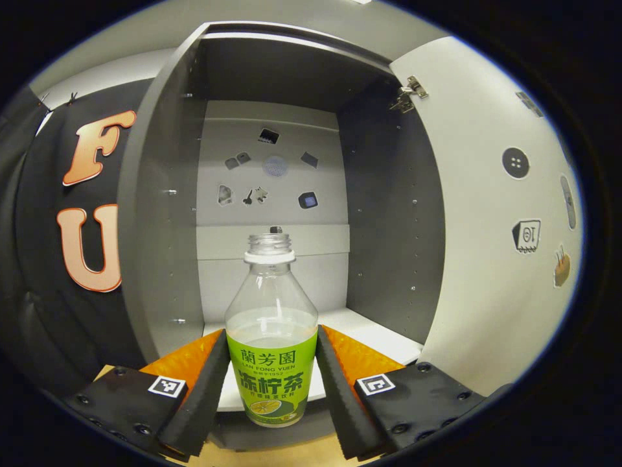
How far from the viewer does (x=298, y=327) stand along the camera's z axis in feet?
0.361

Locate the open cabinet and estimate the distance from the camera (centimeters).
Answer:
[168,215], 18.7 centimeters

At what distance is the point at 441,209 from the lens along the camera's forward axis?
0.875 feet

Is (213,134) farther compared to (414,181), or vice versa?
(213,134)

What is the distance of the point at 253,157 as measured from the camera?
430mm

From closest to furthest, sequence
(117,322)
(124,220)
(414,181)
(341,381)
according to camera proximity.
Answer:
1. (341,381)
2. (124,220)
3. (414,181)
4. (117,322)

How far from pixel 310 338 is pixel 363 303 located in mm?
359

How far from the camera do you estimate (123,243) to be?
9.9 cm

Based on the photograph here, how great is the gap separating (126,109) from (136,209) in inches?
29.88

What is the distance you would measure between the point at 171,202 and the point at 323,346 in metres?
0.226

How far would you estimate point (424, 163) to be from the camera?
0.937 feet

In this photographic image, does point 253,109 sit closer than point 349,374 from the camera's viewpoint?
No

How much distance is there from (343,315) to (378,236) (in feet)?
0.712

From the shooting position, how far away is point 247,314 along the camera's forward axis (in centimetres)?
10.9

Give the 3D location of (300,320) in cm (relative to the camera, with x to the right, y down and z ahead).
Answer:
(-0.4, 5.9, 11.3)

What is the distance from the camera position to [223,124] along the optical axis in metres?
0.403

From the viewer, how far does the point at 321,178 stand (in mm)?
489

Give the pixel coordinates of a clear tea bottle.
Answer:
(272,337)

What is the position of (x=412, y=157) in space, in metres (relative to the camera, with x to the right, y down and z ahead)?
(0.183, -0.147, 0.308)
